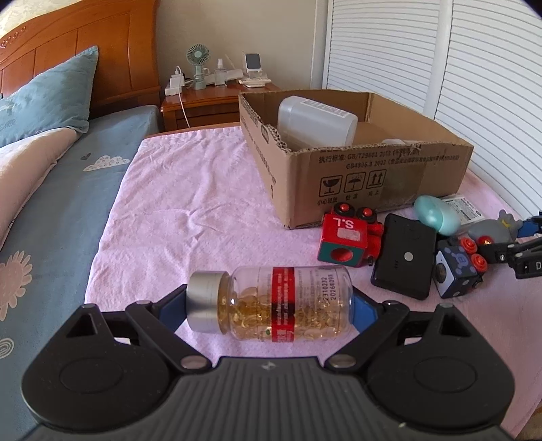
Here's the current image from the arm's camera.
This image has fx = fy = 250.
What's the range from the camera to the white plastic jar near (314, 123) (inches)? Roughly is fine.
10

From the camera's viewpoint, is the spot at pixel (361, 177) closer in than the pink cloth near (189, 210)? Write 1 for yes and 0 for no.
1

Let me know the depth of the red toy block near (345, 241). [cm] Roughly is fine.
18

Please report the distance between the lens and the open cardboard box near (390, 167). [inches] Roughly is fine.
8

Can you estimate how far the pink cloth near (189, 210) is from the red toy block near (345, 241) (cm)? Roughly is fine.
15

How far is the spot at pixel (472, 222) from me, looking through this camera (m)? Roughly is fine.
0.23

